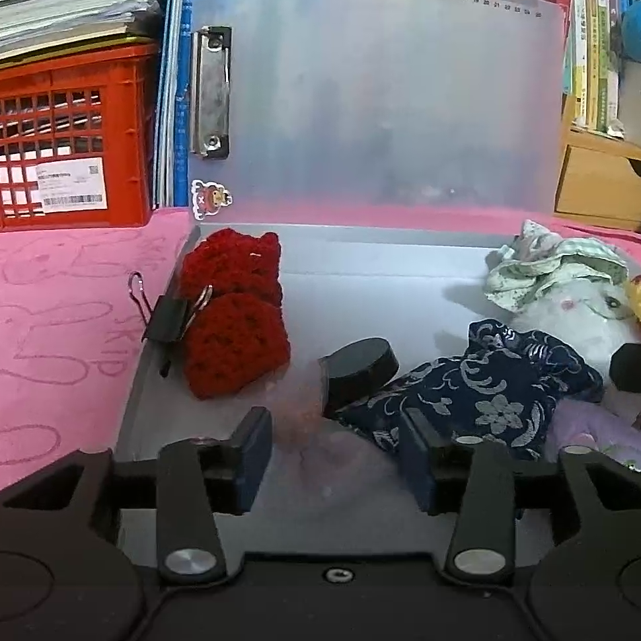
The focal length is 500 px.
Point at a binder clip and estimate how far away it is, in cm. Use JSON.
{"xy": [171, 318], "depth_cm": 20.3}
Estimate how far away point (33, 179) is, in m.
0.341
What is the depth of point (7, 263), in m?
0.306
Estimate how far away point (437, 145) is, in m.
0.400
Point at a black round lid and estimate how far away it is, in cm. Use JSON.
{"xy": [364, 365], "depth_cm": 20.2}
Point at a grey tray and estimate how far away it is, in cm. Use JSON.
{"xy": [408, 292], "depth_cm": 29.7}
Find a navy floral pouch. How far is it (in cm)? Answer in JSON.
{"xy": [480, 398], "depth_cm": 17.9}
